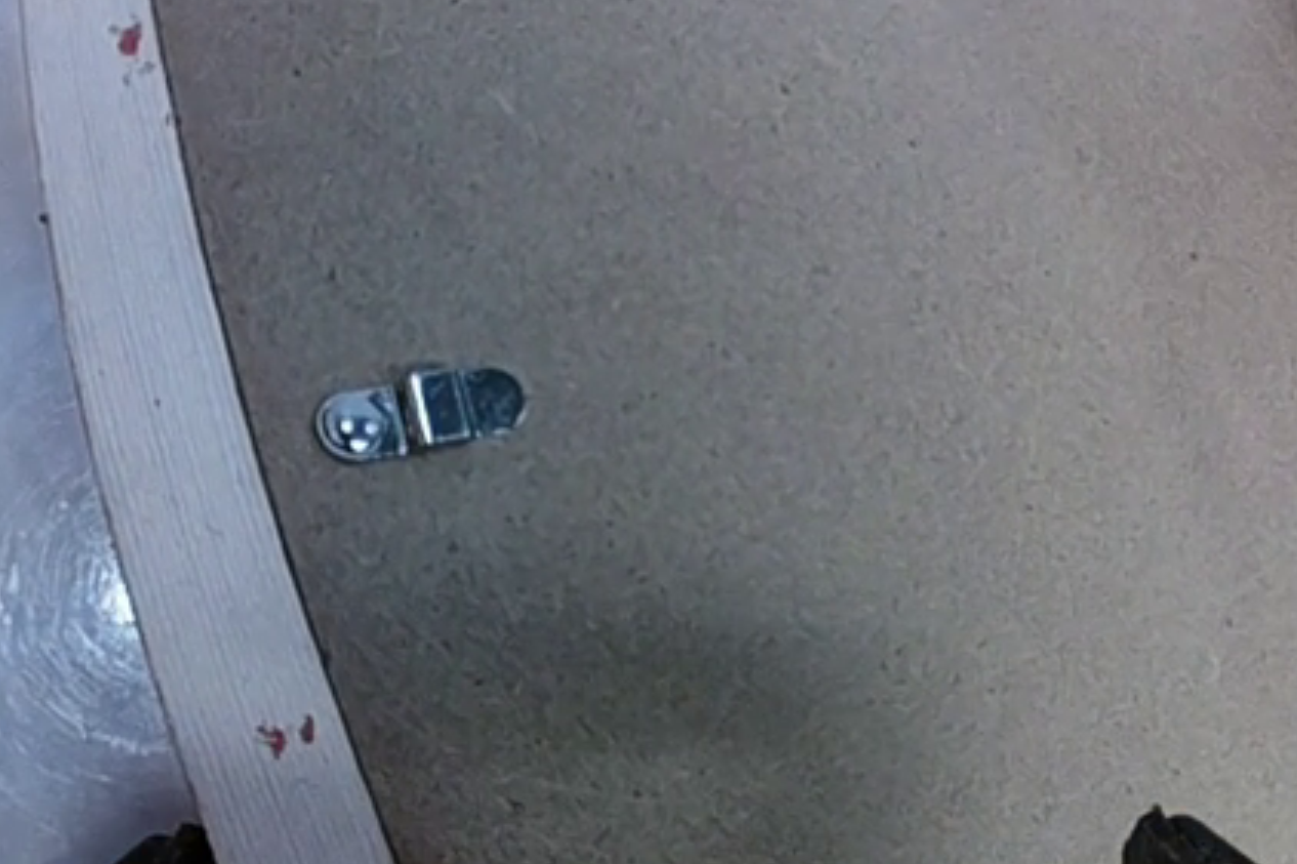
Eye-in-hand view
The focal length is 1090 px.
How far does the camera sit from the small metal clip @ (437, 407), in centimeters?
Somewhere near 11.9cm.
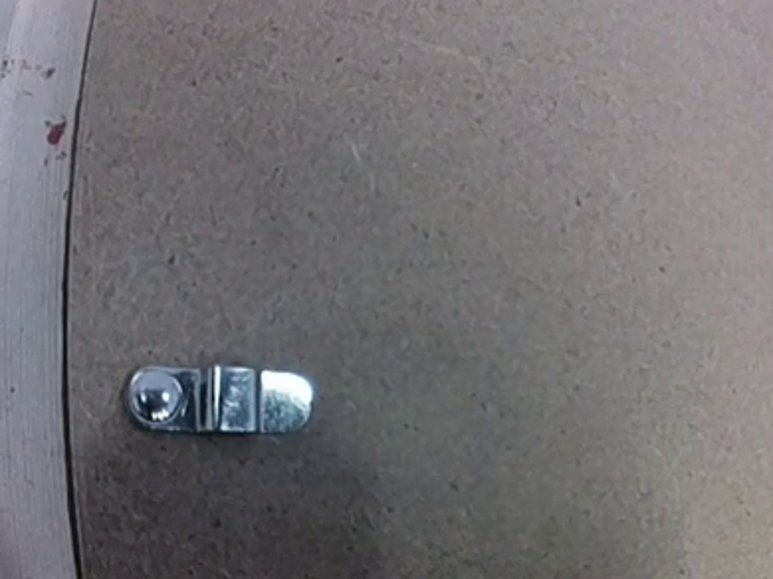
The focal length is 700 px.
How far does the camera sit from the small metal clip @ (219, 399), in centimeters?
Somewhere near 10.3cm.
